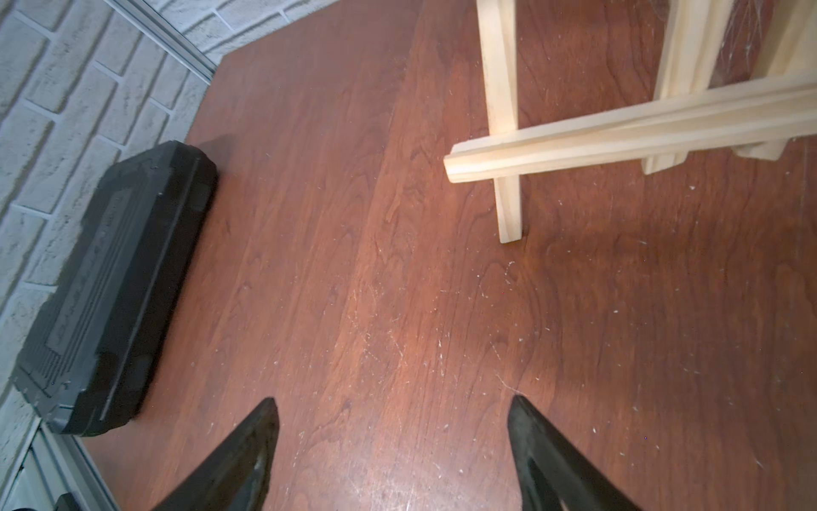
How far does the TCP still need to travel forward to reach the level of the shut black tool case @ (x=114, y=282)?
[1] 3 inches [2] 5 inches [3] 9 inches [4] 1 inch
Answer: [3] 9 inches
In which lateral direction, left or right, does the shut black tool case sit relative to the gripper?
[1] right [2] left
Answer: [2] left
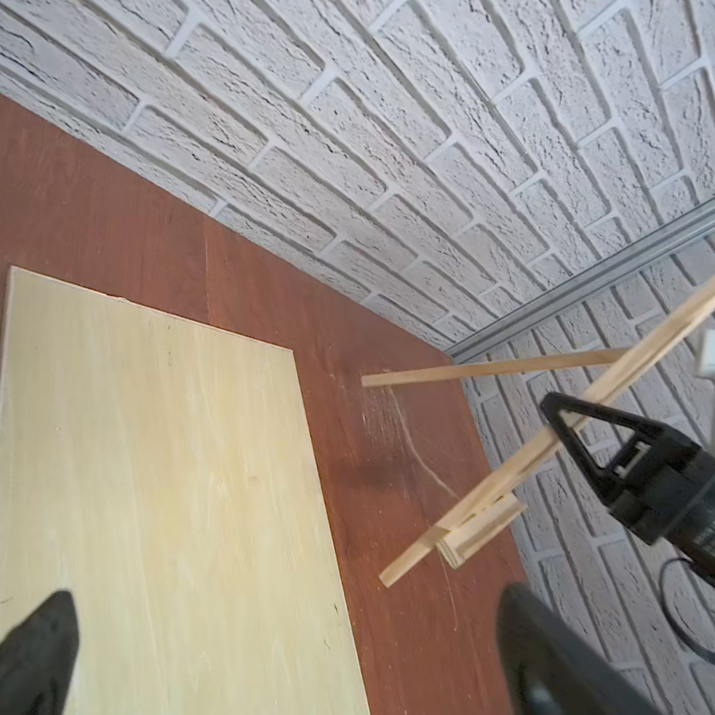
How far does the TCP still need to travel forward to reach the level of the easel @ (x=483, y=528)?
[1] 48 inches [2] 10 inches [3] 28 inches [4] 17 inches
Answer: [2] 10 inches
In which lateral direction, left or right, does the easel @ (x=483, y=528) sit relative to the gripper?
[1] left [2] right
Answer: [2] right
